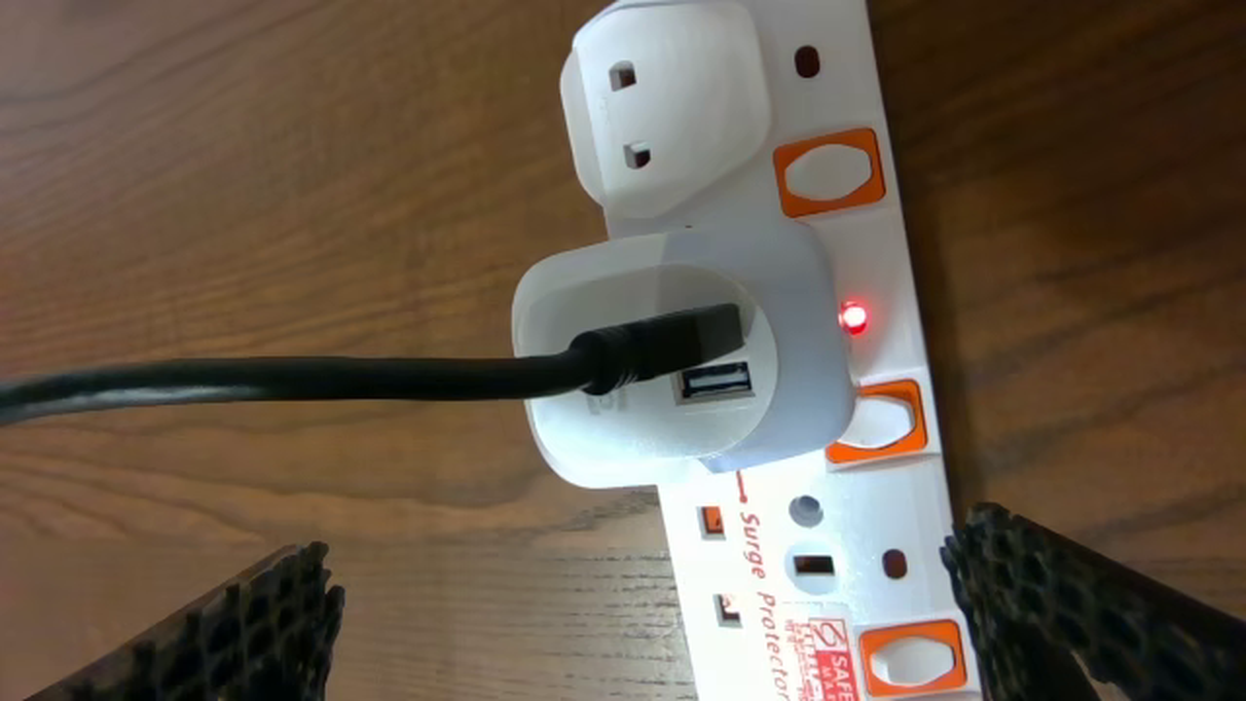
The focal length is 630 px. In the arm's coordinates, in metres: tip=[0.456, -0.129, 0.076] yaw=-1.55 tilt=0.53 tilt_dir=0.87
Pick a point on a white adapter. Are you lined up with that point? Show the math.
White adapter: pixel (750, 409)
Going straight down, the gripper lands at: (720, 476)
Offset right in the image ≈ 0.013 m
Offset up in the image ≈ 0.023 m
Image right, in the arm's axes = (cos(yaw), sin(yaw)) = (cos(-1.55), sin(-1.55)) = (0.021, -1.000)
Image up, in the arm's axes = (-sin(yaw), cos(yaw)) = (1.000, 0.021)
Move = offset right × image right + offset up × image up = 0.013 × (0.021, -1.000) + 0.023 × (1.000, 0.021) = (0.023, -0.013) m
Goal = tip + move = (0.456, -0.129) + (0.023, -0.013) = (0.479, -0.142) m
Length of the move = √(0.023² + (-0.013)²) = 0.026 m
Lined up (within 0.02 m)? 0.026 ≥ 0.02, so no
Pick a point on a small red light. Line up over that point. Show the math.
Small red light: pixel (859, 320)
Going straight down, the gripper lands at: (720, 476)
Offset right in the image ≈ 0.029 m
Offset up in the image ≈ 0.037 m
Image right, in the arm's axes = (cos(yaw), sin(yaw)) = (cos(-1.55), sin(-1.55)) = (0.021, -1.000)
Image up, in the arm's axes = (-sin(yaw), cos(yaw)) = (1.000, 0.021)
Move = offset right × image right + offset up × image up = 0.029 × (0.021, -1.000) + 0.037 × (1.000, 0.021) = (0.038, -0.028) m
Goal = tip + move = (0.456, -0.129) + (0.038, -0.028) = (0.494, -0.157) m
Length of the move = √(0.038² + (-0.028)²) = 0.047 m
Lined up already (within 0.02 m)? 0.047 ≥ 0.02, so no
